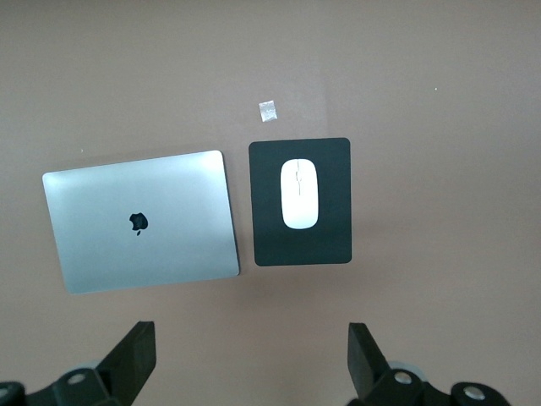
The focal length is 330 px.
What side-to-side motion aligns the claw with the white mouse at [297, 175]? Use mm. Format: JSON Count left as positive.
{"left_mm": -50}
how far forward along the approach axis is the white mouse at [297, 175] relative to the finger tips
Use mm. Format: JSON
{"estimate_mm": 372}
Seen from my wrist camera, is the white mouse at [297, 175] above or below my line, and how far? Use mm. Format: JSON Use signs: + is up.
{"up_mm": 80}
